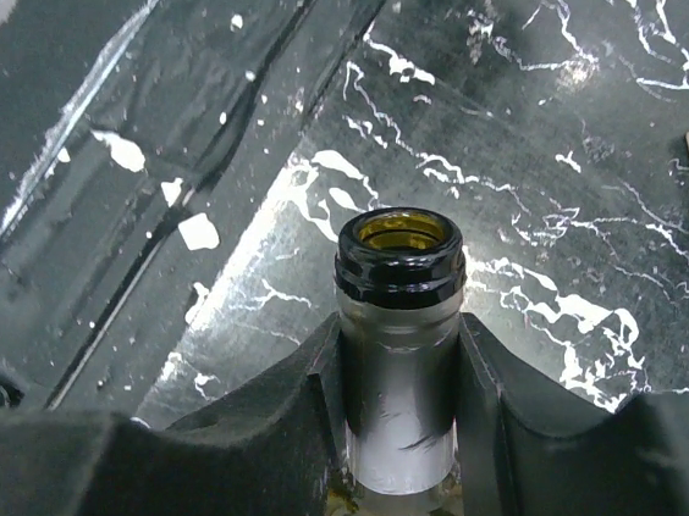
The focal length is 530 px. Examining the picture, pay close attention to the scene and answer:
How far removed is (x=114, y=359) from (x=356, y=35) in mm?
216

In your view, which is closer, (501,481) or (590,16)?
(501,481)

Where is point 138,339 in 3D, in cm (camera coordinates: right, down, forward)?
(-10.7, 4.3, 29.3)

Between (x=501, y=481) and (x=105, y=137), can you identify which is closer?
(x=501, y=481)

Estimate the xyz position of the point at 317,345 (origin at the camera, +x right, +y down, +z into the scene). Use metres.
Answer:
(-0.006, 0.019, 0.116)

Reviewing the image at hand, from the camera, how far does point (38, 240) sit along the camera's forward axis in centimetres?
29.0

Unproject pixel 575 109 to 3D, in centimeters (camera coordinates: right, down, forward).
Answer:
(13.0, -8.4, 28.2)

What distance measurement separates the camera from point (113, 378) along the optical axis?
293 millimetres

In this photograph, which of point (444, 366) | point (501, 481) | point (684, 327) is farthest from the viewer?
point (684, 327)

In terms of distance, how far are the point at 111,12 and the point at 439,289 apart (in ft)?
0.864

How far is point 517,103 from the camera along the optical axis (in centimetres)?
28.3

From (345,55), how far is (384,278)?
0.218m

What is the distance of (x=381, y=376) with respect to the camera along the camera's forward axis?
0.382 feet

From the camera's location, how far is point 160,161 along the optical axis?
0.290m

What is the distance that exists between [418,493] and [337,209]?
179 millimetres

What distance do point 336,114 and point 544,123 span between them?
4.52 inches

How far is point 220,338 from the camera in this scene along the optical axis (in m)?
0.286

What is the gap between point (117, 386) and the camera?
29.2 centimetres

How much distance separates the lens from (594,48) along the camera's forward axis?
283 millimetres

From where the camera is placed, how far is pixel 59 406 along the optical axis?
295mm

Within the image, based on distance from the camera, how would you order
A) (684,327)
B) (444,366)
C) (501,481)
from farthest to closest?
1. (684,327)
2. (444,366)
3. (501,481)

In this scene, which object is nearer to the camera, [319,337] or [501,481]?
[501,481]

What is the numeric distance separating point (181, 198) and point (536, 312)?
20.1 cm
